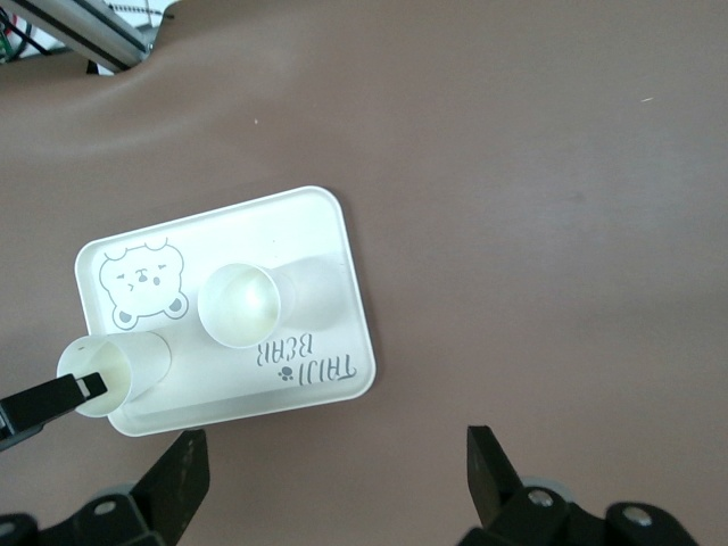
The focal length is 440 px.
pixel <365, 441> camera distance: 45.9 centimetres
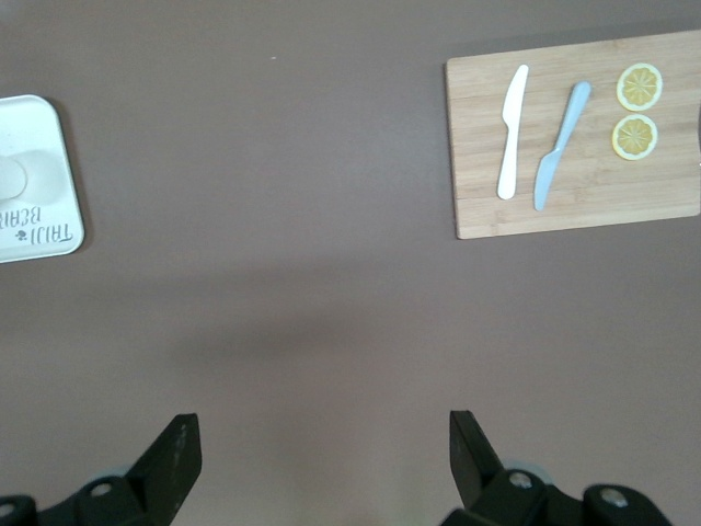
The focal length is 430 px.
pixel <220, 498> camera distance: 66.8 centimetres
